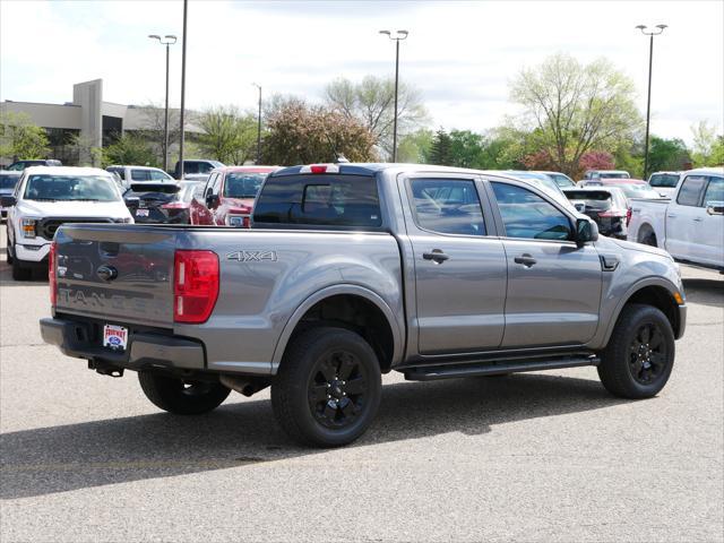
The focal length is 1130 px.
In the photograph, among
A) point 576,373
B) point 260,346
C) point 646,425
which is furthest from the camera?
point 576,373

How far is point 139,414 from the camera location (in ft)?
27.2

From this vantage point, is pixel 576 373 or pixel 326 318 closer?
pixel 326 318

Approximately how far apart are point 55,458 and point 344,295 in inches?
82.2

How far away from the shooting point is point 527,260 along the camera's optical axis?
8.34m

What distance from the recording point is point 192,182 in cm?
2677

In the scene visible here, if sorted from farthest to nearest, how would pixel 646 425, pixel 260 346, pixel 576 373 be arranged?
pixel 576 373 > pixel 646 425 > pixel 260 346

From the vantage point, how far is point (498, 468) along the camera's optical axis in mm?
6773

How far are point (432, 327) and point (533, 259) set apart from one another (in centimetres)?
111

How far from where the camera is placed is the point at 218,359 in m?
6.67

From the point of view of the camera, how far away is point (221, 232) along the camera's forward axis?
6.71 m

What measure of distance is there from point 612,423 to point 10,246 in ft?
46.9

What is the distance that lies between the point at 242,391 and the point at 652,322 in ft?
12.3

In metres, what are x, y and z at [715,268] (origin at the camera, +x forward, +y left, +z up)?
(18.62, -5.85, 0.05)

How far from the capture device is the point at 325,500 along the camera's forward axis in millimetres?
5992

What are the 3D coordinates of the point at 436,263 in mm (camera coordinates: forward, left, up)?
(7773, -512, 59)

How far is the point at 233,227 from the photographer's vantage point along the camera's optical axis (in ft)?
23.0

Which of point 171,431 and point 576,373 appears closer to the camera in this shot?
point 171,431

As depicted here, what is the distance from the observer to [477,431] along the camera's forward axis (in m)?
7.84

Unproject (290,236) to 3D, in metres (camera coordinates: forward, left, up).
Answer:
(7.00, 0.45, 0.21)

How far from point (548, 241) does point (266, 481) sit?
3.28 m

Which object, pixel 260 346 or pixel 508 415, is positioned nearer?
pixel 260 346

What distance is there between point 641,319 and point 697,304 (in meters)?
8.36
